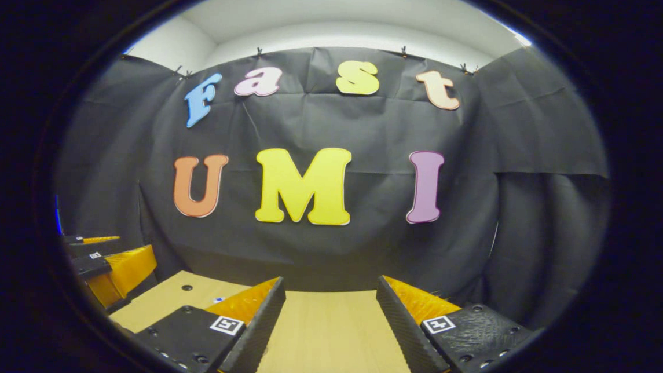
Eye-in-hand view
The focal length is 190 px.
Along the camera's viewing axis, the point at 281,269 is 62.4 cm out.
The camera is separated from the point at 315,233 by 62.5 cm.
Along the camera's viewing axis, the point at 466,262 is 61.0 cm out.
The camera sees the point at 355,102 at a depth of 68.7 cm.
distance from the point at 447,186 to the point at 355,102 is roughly 53.2 cm
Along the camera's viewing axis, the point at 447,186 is 63.6 cm out.
